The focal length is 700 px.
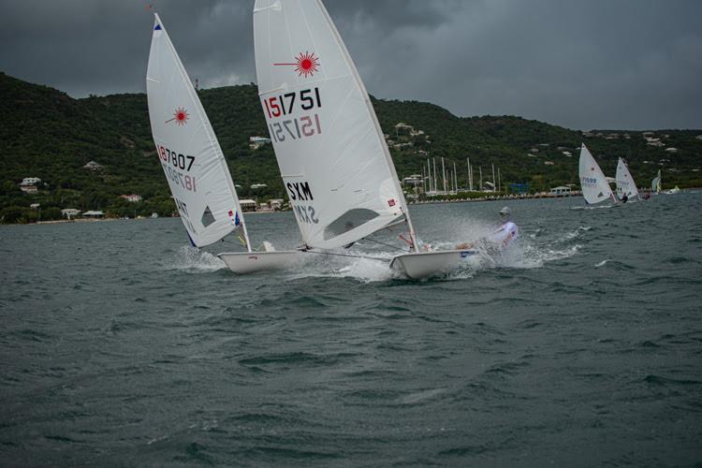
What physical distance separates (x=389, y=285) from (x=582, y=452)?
9.08 meters

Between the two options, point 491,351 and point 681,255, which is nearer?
point 491,351

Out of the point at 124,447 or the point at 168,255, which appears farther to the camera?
the point at 168,255

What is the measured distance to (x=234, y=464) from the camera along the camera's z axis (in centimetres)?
563

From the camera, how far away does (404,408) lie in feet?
21.9

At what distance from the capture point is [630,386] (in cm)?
703

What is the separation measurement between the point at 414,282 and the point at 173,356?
259 inches

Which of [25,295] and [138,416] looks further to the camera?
[25,295]

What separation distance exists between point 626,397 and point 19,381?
6790 mm

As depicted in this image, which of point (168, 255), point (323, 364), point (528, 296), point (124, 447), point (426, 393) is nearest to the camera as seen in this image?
point (124, 447)

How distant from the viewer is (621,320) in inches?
397

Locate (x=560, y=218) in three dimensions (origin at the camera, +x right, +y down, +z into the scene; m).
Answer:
(13.13, -0.97, 43.75)

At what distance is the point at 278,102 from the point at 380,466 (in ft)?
35.0

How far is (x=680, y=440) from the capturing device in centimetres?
567

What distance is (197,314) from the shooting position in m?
12.8

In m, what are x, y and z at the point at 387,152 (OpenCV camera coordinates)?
(0.72, -1.64, 13.92)

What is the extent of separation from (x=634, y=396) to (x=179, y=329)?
7.17 meters

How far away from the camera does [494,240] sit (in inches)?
673

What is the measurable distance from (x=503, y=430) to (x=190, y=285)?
40.1 feet

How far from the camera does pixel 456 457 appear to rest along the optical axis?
18.3 ft

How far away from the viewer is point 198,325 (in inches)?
459

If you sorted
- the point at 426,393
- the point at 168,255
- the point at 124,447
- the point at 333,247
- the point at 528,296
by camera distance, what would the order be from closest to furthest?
the point at 124,447
the point at 426,393
the point at 528,296
the point at 333,247
the point at 168,255

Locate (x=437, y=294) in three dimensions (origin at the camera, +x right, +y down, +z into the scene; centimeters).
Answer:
(164, 114, 1318)
